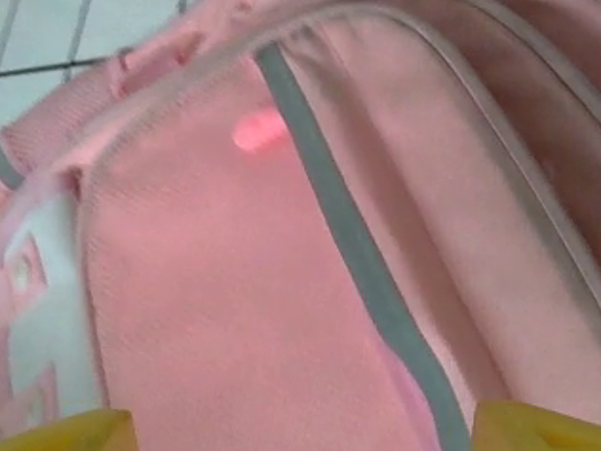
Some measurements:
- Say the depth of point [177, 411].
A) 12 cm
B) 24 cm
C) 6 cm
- B
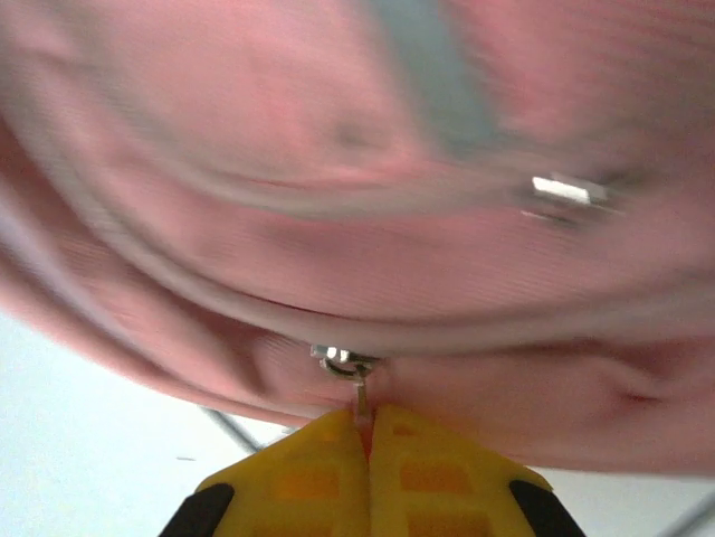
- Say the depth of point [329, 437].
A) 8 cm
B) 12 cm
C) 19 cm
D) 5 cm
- A
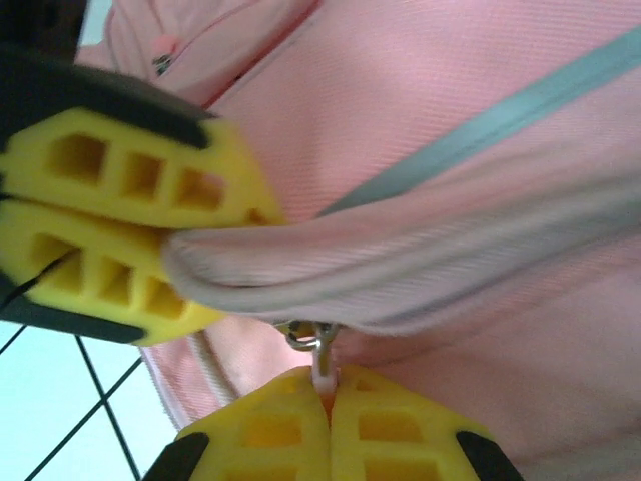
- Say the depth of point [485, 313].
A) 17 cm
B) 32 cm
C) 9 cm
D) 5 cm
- C
